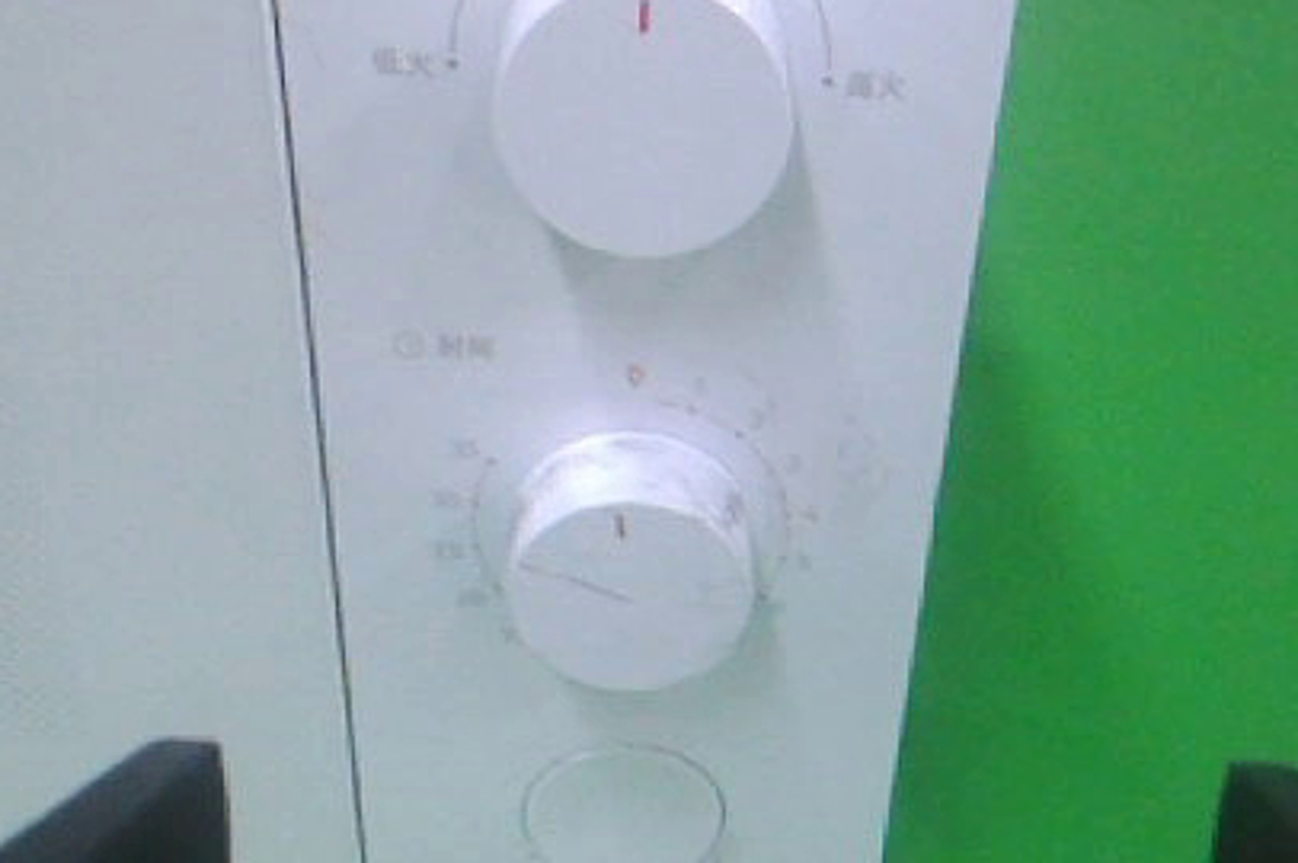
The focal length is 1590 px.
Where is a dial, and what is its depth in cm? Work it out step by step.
Position in the image: (647, 123)
Edge pixels: (497, 92), (788, 92)
Size in the image = 788 - 497 = 291 px
True size ~ 3.5 cm
Depth = focal length * true size / size in the image = 1590 * 3.5 / 291 = 19.1 cm
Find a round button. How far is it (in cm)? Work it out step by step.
Position in the image: (625, 816)
Edge pixels: (525, 818), (724, 818)
Size in the image = 724 - 525 = 199 px
True size ~ 3.5 cm
Depth = focal length * true size / size in the image = 1590 * 3.5 / 199 = 28.0 cm
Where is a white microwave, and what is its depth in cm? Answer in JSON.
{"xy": [346, 215], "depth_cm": 21.6}
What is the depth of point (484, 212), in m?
0.216
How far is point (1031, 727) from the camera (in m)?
0.374
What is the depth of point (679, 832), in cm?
28.2
